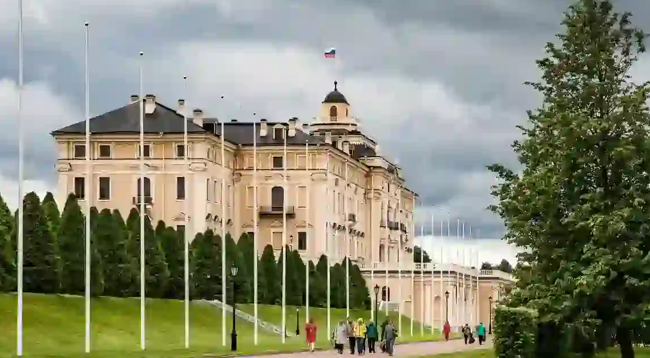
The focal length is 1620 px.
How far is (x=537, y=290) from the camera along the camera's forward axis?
5485 centimetres

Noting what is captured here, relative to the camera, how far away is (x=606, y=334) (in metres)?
53.6

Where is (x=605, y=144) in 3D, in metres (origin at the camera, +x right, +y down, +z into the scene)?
(9.30, -1.14, 53.77)

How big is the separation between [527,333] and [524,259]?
18.7 ft

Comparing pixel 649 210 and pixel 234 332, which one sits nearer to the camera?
pixel 649 210

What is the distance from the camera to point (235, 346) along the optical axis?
69114 millimetres

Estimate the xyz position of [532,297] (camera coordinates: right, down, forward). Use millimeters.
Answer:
(7077, 4055, 55354)

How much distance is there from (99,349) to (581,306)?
84.3ft

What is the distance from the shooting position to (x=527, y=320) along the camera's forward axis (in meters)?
52.5

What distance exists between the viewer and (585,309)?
53070 mm

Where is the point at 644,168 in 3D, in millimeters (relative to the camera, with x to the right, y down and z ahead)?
(10560, -340, 53641)

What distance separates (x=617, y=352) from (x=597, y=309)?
465 inches

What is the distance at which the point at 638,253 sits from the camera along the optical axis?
52.0 meters

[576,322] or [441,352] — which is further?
[441,352]

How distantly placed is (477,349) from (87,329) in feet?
72.4

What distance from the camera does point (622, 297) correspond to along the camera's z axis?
52757 mm

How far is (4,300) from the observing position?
77.9 m

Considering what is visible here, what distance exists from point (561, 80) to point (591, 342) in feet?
29.6

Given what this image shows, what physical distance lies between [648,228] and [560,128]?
14.5 ft

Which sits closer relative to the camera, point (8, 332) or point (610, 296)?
point (610, 296)

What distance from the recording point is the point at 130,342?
259ft
